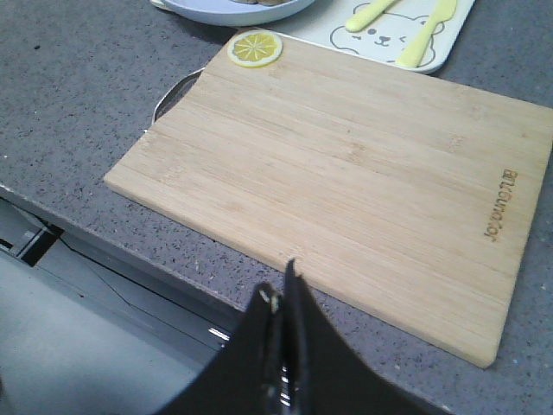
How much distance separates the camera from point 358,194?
343 millimetres

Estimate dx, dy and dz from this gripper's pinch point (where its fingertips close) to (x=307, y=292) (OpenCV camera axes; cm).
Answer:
(0.5, -0.8, -1.1)

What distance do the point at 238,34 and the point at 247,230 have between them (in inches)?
9.60

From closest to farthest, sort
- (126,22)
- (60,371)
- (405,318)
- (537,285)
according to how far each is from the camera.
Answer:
1. (405,318)
2. (537,285)
3. (126,22)
4. (60,371)

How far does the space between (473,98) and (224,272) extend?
27.2 cm

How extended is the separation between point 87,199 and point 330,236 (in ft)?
0.712

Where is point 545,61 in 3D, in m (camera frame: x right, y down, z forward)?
(0.278, -0.139, 0.438)

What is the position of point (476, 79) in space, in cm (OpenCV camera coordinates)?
(20.3, -11.9, 43.0)

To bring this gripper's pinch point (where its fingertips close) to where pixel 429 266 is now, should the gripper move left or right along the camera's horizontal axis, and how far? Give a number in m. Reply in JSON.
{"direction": "right", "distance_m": 0.107}

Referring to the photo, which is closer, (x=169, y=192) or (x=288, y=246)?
(x=288, y=246)

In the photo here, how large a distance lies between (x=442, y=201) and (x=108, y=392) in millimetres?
1066

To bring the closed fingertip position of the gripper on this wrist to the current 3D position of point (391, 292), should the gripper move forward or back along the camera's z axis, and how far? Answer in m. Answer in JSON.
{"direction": "forward", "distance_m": 0.180}

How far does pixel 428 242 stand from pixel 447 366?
0.084m

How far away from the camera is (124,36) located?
511 millimetres

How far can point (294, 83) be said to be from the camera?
0.421 meters

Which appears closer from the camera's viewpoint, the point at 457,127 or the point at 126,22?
the point at 457,127

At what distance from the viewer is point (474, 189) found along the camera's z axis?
336 mm

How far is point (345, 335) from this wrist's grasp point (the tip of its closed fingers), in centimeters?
19.9

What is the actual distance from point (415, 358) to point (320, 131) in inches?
7.85

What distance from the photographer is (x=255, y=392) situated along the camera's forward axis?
0.066 metres

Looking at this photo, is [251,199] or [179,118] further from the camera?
[179,118]

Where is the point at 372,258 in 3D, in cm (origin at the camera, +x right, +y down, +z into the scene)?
(7.2, 4.4, 31.1)

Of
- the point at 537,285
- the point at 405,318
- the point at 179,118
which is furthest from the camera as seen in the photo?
the point at 179,118

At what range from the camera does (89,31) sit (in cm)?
52.2

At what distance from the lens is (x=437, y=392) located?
10.79 inches

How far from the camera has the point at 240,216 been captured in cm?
34.0

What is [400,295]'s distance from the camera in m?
0.295
